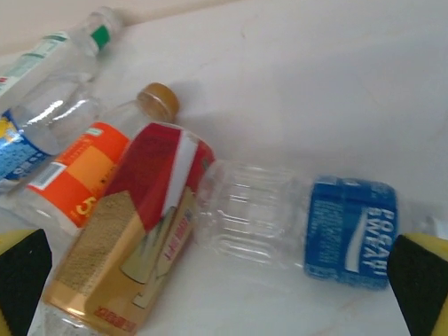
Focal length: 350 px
Relative to the gripper, the orange-label bottle is on the left.
Looking at the gripper, you'd find the white label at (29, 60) off to the left in this shot.
Sliding the orange-label bottle over to the white label would move it in the image in this vertical direction: up.
